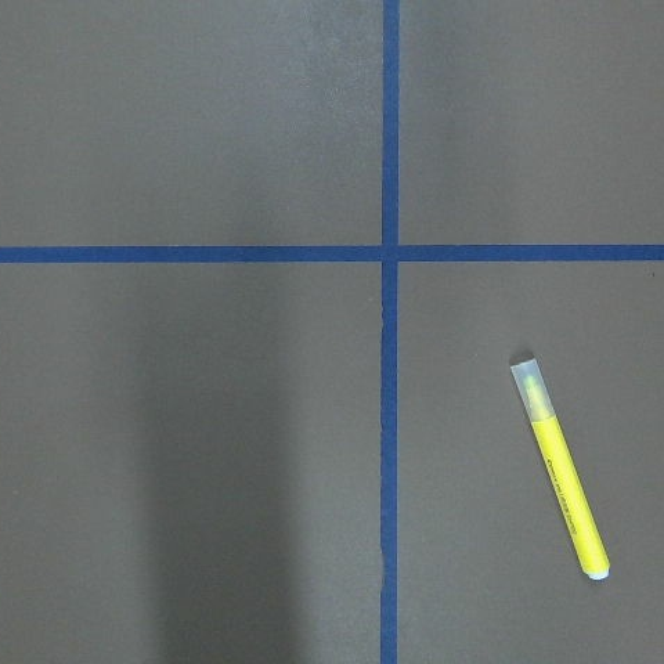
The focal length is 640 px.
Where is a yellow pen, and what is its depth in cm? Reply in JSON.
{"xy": [534, 394], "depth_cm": 38.1}
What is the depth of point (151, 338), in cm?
39.9
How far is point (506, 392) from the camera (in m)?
0.390
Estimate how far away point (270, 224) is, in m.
0.398
